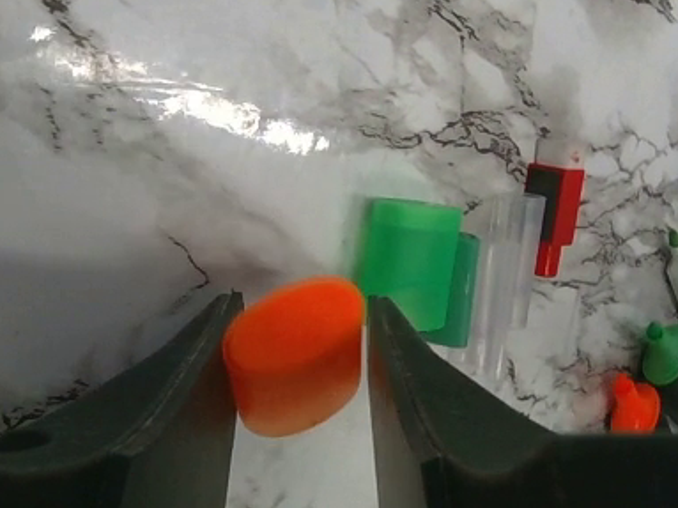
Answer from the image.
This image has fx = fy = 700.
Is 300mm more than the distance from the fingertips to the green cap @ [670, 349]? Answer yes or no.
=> yes
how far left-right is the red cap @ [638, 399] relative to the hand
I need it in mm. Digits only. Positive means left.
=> -121
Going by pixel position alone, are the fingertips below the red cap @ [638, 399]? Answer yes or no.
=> no
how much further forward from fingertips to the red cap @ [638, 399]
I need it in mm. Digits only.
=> 35
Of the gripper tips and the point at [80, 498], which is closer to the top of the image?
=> the gripper tips
